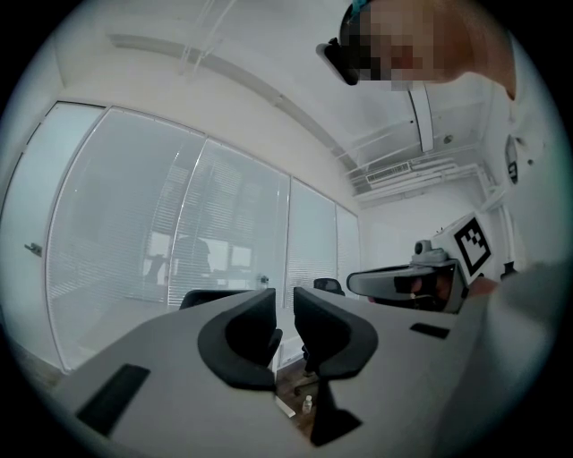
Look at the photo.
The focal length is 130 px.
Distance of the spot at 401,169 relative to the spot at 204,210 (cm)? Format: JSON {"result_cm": 325}
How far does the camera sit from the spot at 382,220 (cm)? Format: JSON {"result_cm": 285}
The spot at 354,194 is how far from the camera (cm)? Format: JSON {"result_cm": 317}
